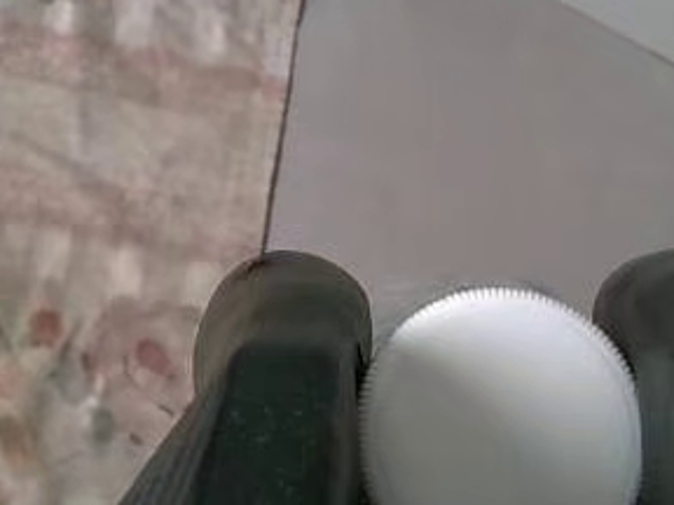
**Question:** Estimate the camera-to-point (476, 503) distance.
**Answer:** 3.1 inches

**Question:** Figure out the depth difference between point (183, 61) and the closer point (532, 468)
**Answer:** 22.2 inches

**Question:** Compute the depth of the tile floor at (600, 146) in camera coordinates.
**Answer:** 24.9 inches

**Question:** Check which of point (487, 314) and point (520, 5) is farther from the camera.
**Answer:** point (520, 5)

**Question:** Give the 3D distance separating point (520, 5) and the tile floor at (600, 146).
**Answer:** 4.2 inches

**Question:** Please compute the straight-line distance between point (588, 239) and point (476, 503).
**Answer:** 22.8 inches

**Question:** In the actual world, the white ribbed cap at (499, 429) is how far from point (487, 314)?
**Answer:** 0.4 inches

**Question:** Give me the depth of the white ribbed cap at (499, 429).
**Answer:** 3.1 inches

